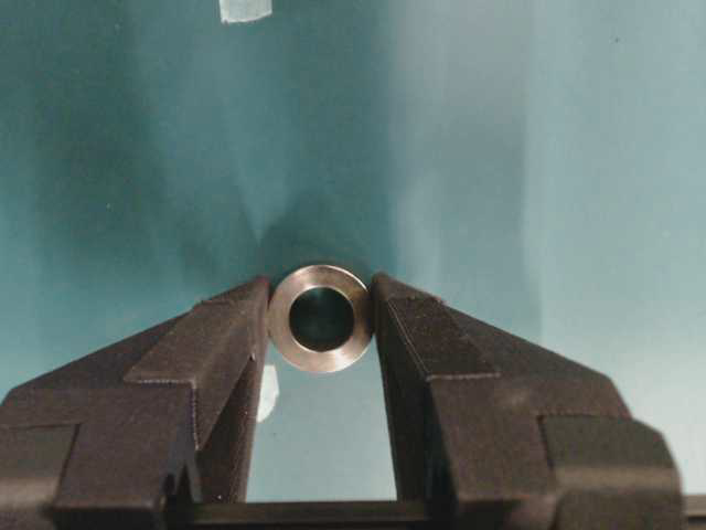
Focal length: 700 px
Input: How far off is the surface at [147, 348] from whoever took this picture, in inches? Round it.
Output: Roughly 4 inches.
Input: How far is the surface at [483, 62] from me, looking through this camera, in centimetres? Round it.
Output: Depth: 13 centimetres.
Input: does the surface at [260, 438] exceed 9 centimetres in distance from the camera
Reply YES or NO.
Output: YES
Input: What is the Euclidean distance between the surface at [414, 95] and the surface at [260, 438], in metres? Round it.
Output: 0.08 metres or so.
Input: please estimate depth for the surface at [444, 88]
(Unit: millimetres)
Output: It's 132 millimetres away.
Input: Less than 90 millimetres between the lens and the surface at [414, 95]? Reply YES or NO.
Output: NO
